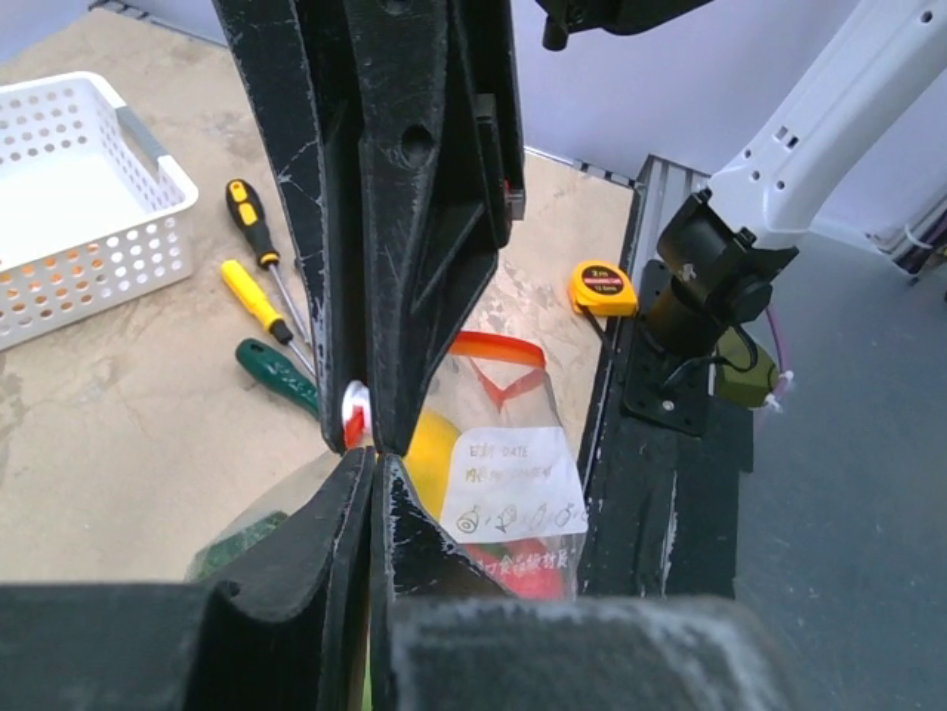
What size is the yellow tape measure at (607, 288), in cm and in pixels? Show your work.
Real size ≈ 5.9 cm
Endpoints: (568, 288), (632, 288)
Size in pixels = 632 - 568 = 64 px
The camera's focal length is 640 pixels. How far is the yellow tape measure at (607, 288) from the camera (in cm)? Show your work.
Distance from the camera = focal length × real size / size in pixels = 640 × 5.9 / 64 = 59.0 cm
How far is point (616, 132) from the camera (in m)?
0.763
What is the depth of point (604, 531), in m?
0.458
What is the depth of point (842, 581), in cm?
45.8
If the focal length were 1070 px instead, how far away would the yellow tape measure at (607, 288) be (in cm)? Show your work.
Distance from the camera = focal length × real size / size in pixels = 1070 × 5.9 / 64 = 98.6 cm
